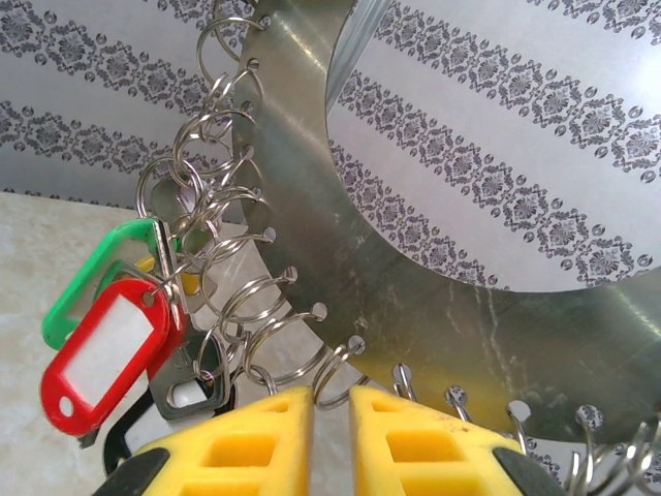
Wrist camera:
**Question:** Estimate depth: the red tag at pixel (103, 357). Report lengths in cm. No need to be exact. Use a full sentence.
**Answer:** Looking through the camera, the red tag at pixel (103, 357) is about 11 cm away.

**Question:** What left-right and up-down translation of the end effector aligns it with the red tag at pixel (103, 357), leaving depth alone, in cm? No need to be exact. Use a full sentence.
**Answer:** In the wrist camera view, aligning the jaws with the red tag at pixel (103, 357) takes a move of 6 cm left and 0 cm up.

